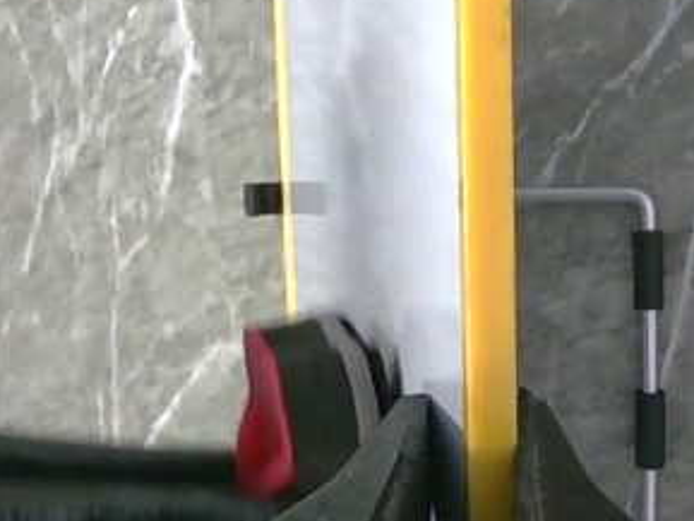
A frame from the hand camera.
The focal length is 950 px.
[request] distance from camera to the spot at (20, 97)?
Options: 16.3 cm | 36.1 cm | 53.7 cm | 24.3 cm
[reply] 53.7 cm
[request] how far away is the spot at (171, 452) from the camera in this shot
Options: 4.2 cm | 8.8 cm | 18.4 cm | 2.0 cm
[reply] 18.4 cm
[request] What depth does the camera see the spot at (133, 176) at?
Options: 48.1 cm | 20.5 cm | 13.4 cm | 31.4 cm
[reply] 48.1 cm
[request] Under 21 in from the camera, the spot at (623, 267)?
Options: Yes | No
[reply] Yes
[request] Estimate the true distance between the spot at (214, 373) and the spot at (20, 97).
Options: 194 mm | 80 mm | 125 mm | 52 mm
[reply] 194 mm
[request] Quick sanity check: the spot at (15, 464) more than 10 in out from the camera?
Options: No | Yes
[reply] No
